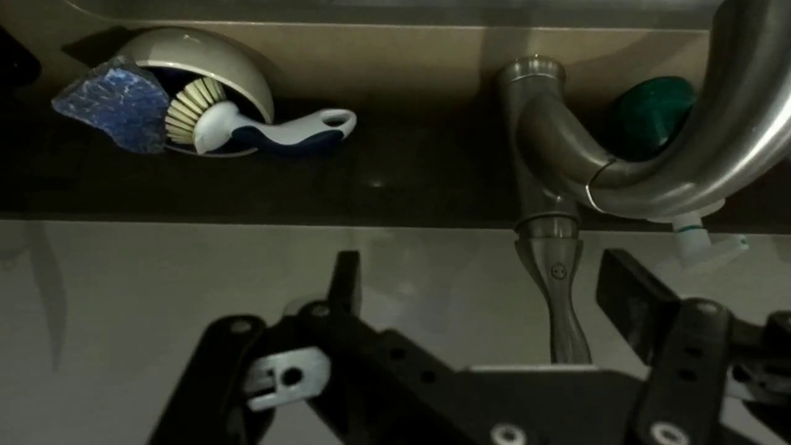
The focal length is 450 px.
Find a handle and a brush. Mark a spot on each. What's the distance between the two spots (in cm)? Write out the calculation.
Handle: at (309, 135), depth ≈ 40.1 cm
Brush: at (204, 119), depth ≈ 37.8 cm
Gap in the image plane ≈ 8.3 cm
Depth gap = 40.1 − 37.8 = 2.3 cm
Total distance = √(gap in the image plane² + depth gap²) = √(8.3² + 2.3²) = 8.6 cm
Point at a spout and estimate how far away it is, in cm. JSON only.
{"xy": [731, 141], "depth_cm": 16.9}
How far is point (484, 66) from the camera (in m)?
0.396
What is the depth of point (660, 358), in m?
0.091
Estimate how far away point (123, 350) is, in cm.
41.4
